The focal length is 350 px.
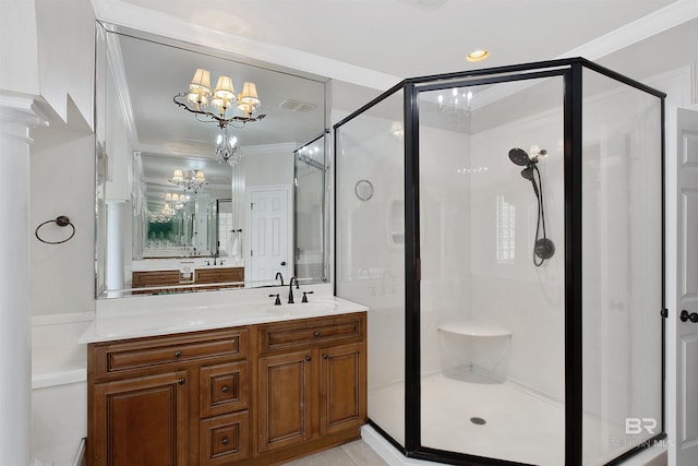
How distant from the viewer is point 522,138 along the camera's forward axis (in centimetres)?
280

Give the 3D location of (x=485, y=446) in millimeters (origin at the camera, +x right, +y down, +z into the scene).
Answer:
(858, 1340, 2219)

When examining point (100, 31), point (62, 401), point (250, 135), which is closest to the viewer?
point (62, 401)

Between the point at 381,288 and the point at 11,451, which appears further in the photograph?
the point at 381,288

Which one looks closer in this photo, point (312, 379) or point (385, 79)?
point (312, 379)

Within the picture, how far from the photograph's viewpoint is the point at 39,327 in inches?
77.9

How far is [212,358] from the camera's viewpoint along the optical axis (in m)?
1.95

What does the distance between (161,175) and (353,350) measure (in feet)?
5.77

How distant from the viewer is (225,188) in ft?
8.43

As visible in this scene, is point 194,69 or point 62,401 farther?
point 194,69

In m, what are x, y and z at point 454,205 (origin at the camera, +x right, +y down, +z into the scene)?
(0.86, -0.22, 2.89)

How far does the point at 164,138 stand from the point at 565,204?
2.48 meters

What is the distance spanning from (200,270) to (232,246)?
277 mm

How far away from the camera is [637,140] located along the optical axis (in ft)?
7.20

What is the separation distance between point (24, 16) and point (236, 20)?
120 centimetres

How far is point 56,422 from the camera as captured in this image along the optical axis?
5.44ft

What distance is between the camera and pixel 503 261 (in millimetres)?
2982

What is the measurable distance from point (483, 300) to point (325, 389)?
1552 millimetres

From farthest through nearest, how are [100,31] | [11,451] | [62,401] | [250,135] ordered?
[250,135]
[100,31]
[62,401]
[11,451]

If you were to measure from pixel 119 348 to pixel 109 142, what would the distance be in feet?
4.14

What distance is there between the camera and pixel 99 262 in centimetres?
211

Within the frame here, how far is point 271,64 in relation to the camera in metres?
2.59

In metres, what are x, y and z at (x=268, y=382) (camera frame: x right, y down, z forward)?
(-0.48, 0.89, 2.10)
